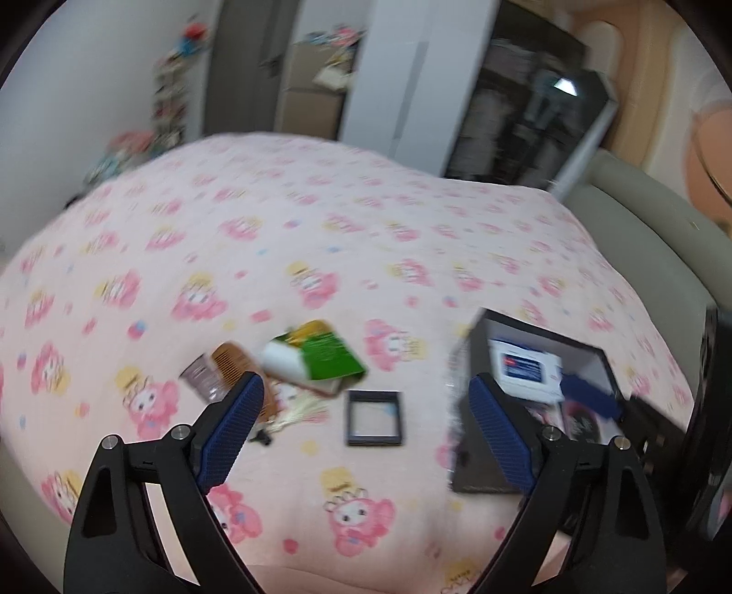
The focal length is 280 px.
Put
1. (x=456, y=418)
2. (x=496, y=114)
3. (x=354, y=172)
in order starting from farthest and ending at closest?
1. (x=496, y=114)
2. (x=354, y=172)
3. (x=456, y=418)

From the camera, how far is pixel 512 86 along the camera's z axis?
1.359 m

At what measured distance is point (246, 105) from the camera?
6.588 feet

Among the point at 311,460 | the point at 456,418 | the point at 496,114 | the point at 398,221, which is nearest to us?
the point at 311,460

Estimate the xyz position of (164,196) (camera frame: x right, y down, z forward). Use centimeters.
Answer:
(-53.8, -27.3, 58.0)

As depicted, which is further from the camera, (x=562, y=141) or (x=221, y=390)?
(x=562, y=141)

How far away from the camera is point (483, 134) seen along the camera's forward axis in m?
1.629

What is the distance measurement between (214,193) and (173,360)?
50.9cm

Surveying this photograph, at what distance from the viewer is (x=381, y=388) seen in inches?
14.24

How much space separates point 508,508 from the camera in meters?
0.263

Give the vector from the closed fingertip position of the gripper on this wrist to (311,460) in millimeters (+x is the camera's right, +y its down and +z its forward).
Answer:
(-60, 148, 143)

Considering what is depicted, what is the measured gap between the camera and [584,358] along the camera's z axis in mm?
399

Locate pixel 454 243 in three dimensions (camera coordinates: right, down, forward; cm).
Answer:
(24.6, -14.7, 73.2)

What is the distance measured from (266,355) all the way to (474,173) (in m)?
2.040

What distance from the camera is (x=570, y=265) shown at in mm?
718

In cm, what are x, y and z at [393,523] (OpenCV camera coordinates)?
(3.2, 25.4, 23.9)

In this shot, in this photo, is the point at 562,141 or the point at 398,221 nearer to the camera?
the point at 398,221

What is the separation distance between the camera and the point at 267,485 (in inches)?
9.32

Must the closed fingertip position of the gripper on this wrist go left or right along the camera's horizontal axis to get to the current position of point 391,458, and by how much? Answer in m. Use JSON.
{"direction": "right", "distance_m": 0.032}

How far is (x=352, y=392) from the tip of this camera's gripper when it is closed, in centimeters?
23.1

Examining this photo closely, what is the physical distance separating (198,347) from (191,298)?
0.093m

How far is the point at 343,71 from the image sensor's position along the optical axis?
1.473 metres

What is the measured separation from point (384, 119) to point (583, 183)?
4.392ft

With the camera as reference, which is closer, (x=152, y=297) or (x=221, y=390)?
(x=221, y=390)

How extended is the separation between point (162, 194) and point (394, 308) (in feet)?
2.238

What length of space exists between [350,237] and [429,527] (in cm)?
55.3

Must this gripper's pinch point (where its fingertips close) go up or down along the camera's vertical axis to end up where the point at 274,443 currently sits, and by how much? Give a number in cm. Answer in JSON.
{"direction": "down", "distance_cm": 13.1}
